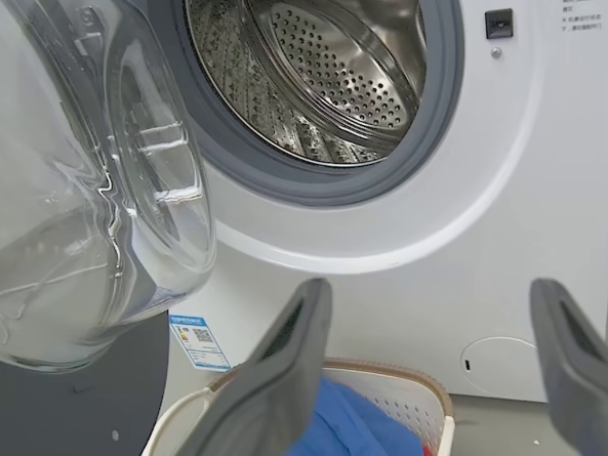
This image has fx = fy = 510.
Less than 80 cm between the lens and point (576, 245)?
Yes.

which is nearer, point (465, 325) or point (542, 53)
Point (542, 53).

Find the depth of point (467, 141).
47.0 cm.

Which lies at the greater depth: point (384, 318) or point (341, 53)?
Point (341, 53).

